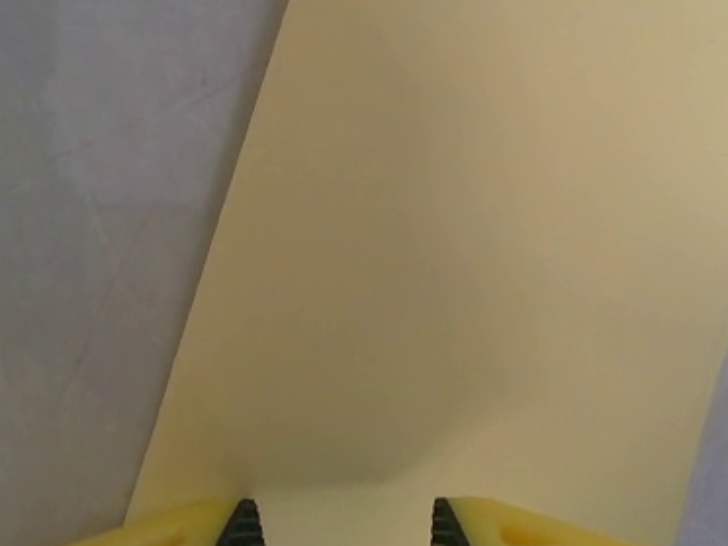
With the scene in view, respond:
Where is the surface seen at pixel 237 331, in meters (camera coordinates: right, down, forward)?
(-0.014, 0.006, 0.084)

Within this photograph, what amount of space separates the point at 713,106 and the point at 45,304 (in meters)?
0.10

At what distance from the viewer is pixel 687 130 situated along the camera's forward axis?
0.11 meters

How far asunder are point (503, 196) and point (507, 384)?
2.8 centimetres

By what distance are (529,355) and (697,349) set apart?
3.9cm

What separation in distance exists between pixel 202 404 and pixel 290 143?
30 mm

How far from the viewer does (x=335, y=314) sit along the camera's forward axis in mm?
90

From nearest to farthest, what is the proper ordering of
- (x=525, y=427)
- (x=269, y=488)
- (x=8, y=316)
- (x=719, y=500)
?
(x=8, y=316)
(x=269, y=488)
(x=525, y=427)
(x=719, y=500)

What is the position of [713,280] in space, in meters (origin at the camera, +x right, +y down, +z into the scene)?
(0.057, 0.001, 0.127)

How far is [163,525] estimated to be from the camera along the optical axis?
0.265ft

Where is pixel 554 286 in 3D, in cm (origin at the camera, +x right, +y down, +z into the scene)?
(2.6, 0.2, 10.8)

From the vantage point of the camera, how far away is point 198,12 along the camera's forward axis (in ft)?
0.23

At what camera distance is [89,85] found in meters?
0.07

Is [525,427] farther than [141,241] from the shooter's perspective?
Yes

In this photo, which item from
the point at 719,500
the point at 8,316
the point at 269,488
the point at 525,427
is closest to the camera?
the point at 8,316

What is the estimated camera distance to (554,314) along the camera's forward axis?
0.11 m

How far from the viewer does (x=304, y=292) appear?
0.09 metres

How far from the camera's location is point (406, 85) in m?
0.09

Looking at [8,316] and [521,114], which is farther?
[521,114]

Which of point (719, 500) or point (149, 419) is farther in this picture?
point (719, 500)

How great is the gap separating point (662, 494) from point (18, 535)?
4.22 inches

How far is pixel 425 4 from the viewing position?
0.274ft

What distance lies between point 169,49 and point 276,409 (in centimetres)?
4.2
